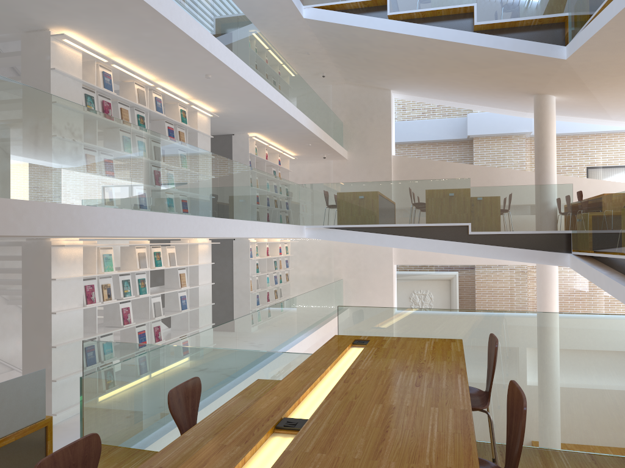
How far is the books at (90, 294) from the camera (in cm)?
583.1
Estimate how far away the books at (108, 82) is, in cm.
617.1
